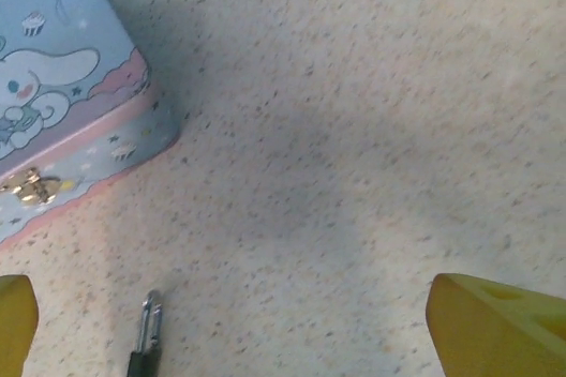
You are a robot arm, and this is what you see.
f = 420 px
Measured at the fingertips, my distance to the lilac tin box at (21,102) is 17.1 cm.
